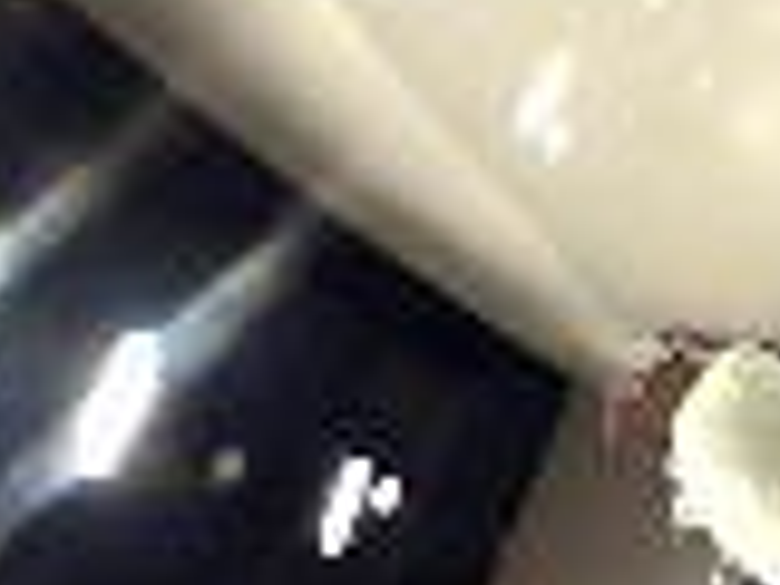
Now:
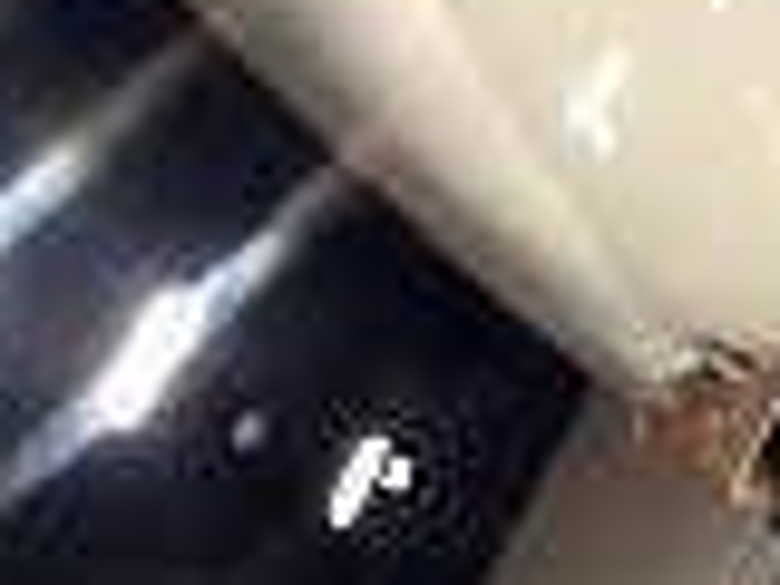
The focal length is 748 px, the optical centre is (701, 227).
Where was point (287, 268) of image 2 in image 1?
[245, 307]
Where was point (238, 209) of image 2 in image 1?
[194, 247]
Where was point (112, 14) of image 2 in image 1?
[47, 65]
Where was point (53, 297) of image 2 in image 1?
[18, 355]
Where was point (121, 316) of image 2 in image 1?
[88, 367]
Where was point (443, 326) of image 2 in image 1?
[414, 344]
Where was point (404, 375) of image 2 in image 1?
[380, 397]
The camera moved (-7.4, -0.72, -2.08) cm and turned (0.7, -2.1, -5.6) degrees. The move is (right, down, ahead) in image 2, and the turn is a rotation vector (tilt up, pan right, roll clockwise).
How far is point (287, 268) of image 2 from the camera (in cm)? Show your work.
In image 1: (245, 307)
Lens distortion: too large to triangulate
Estimated depth ~ 370.0 cm
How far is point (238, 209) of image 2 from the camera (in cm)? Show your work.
In image 1: (194, 247)
Lens distortion: too large to triangulate
Estimated depth ~ 336.6 cm
